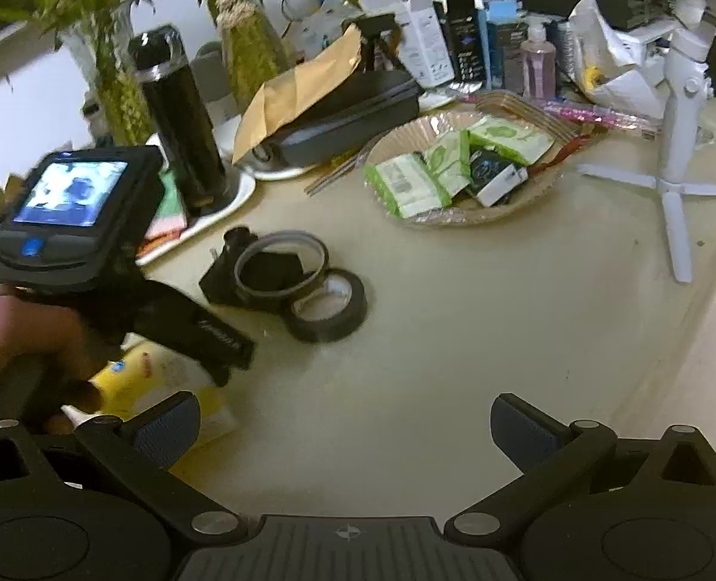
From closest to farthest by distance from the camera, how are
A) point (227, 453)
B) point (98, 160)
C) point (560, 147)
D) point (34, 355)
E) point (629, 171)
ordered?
point (34, 355) < point (98, 160) < point (227, 453) < point (629, 171) < point (560, 147)

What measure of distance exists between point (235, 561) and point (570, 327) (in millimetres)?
327

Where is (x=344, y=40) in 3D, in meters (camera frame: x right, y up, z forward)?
(-0.015, 0.309, 0.491)

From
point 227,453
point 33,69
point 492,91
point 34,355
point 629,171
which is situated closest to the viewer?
point 34,355

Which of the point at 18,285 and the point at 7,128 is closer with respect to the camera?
the point at 18,285

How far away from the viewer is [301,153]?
520 millimetres

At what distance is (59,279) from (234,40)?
1.912 feet

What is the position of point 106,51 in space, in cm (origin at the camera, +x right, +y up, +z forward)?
(-33.1, 31.7, 46.0)

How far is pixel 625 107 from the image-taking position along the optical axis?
0.48m

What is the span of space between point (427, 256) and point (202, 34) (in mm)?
937

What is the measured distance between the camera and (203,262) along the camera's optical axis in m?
0.47

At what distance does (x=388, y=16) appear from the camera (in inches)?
23.60

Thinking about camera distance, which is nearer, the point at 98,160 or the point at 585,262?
the point at 98,160

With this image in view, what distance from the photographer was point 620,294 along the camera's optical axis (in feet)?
1.09

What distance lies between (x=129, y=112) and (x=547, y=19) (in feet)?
1.98

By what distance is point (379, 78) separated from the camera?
53.9cm

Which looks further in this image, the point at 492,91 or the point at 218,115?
the point at 218,115

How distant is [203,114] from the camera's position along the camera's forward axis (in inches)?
18.51

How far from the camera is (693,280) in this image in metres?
0.32

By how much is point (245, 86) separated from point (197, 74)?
0.811 ft

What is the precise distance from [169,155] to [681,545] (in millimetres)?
553

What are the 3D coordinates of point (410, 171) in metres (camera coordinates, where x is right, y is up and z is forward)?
(0.054, 0.123, 0.446)

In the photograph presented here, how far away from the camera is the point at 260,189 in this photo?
0.57m
